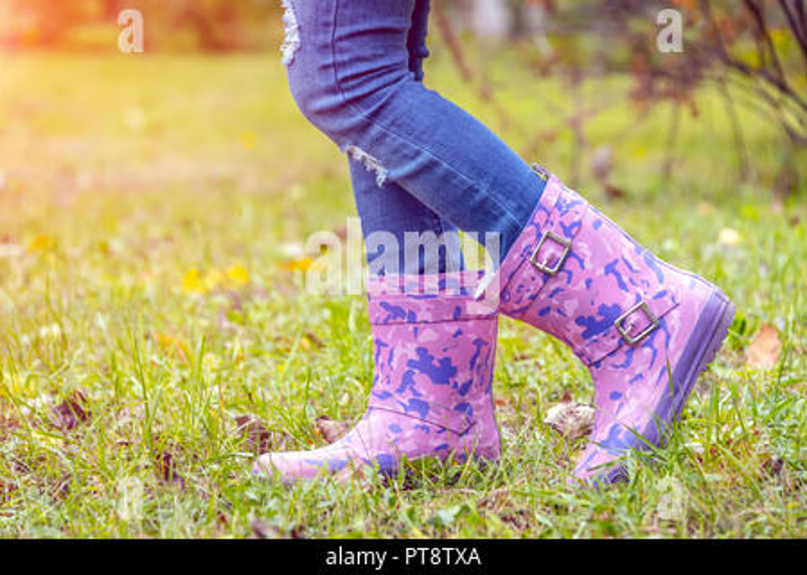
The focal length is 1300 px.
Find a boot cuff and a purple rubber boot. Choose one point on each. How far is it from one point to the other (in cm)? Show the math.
Boot cuff: pixel (426, 299), depth ≈ 113.1 cm
Purple rubber boot: pixel (611, 322), depth ≈ 111.5 cm
Gap across the image ≈ 16.0 cm
Depth gap = 113.1 - 111.5 = 1.6 cm
Straight-line distance = √(gap across the image² + depth gap²) = √(16.0² + 1.6²) = 16.1 cm
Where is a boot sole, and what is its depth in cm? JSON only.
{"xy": [685, 376], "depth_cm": 111.3}
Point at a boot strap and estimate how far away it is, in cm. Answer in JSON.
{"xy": [430, 417], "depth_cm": 114.7}
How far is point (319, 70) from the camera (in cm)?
107.3
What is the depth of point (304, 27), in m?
1.07
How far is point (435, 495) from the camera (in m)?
1.11
